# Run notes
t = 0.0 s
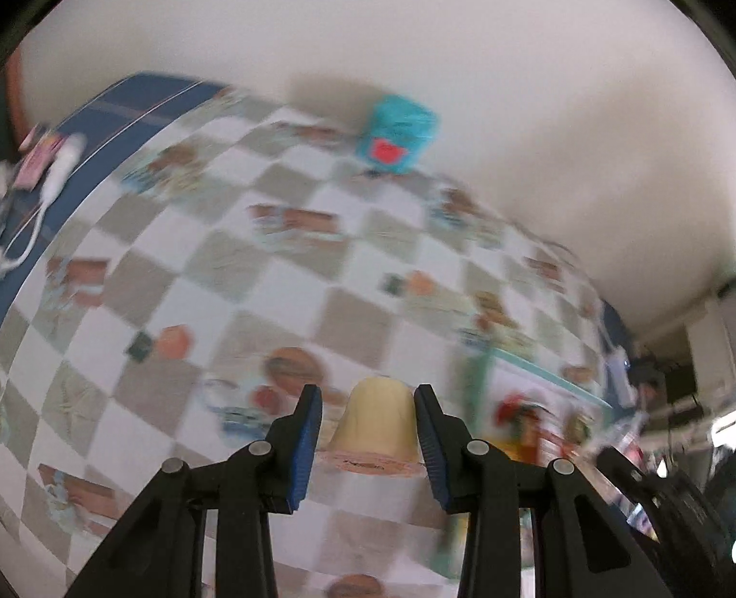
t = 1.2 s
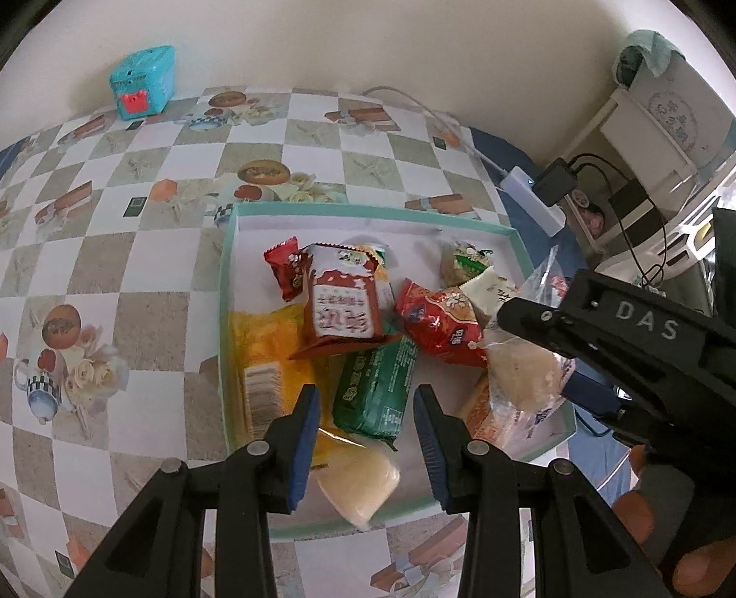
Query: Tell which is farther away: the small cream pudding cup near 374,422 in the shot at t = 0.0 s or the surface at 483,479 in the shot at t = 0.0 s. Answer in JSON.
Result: {"value": "small cream pudding cup near 374,422 in the shot at t = 0.0 s"}
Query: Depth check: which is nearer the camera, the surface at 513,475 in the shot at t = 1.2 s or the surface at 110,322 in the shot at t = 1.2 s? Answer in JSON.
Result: {"value": "surface at 513,475 in the shot at t = 1.2 s"}
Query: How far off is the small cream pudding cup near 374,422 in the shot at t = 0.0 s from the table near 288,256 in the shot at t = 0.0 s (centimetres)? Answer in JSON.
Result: {"value_cm": 20.2}
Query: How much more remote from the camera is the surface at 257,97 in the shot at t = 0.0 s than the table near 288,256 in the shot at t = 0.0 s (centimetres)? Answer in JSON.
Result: {"value_cm": 9.6}
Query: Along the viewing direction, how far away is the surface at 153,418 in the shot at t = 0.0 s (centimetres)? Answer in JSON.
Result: {"value_cm": 16.5}
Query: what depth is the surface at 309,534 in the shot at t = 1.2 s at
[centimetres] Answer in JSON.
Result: {"value_cm": 13.0}
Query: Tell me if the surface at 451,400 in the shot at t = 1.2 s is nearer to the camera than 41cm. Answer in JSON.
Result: {"value": true}
